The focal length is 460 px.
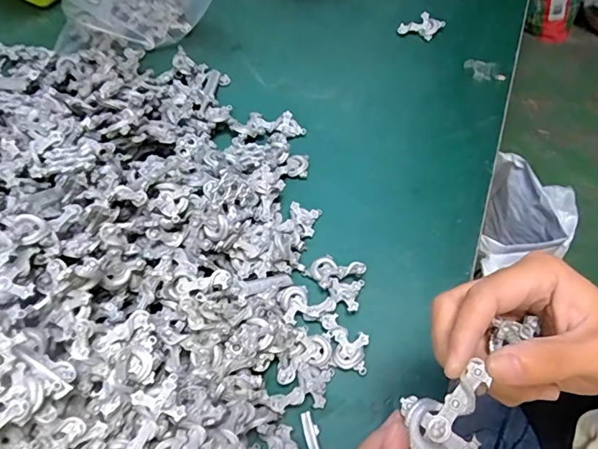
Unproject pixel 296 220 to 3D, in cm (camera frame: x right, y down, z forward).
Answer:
(-0.1, -0.3, 40.8)

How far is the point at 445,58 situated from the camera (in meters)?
0.52

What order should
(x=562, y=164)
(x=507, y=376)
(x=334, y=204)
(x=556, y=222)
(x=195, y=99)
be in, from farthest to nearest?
(x=562, y=164), (x=556, y=222), (x=195, y=99), (x=334, y=204), (x=507, y=376)

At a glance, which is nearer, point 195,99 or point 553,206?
point 195,99

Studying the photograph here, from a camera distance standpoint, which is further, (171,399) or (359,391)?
(359,391)

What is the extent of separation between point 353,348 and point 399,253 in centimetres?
9.8

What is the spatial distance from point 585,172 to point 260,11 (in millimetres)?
1162

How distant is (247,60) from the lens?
546mm

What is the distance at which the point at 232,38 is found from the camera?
565 mm

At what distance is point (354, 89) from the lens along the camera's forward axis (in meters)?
0.52

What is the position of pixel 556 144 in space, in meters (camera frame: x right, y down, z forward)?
(0.785, -0.243, 1.351)

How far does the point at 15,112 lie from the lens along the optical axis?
0.41 m

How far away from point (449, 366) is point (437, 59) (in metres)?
0.43

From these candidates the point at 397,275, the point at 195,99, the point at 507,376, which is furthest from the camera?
the point at 195,99

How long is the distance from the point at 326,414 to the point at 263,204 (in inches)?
7.11

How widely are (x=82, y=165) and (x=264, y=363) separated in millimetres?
191

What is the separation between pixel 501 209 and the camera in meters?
0.95

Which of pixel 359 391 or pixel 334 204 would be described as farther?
pixel 334 204

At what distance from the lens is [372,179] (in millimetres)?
442

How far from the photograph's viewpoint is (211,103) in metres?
0.49

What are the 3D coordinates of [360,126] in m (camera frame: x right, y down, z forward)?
(0.064, -0.101, 0.481)

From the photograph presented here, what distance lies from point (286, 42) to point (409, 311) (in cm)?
36.1

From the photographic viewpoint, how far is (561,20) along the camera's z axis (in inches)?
65.38
